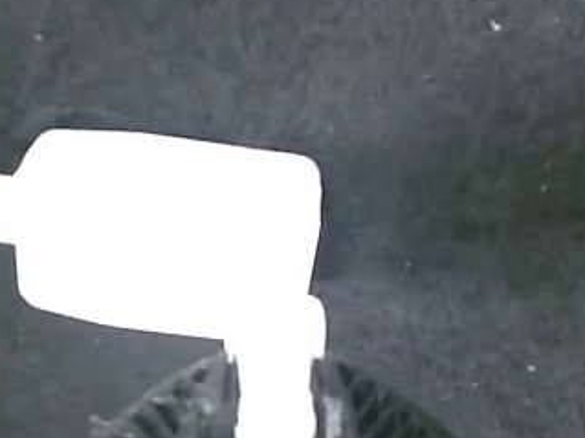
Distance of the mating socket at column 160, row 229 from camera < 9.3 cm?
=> no
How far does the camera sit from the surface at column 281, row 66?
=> 13.5 cm
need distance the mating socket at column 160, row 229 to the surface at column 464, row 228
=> 5.4 cm
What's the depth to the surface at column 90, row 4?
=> 13.1 cm
